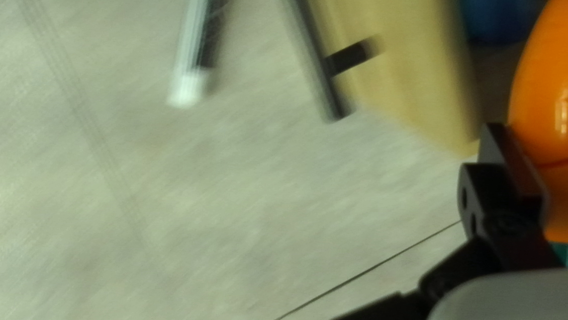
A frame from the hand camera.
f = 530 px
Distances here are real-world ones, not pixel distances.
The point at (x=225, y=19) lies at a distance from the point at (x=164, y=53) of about 4.0 centimeters.
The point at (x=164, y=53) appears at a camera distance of 31.6 centimeters.
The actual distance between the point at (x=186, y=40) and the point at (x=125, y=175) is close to 8.9 centimeters.
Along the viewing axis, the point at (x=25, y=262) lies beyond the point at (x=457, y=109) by 12.6 centimeters.
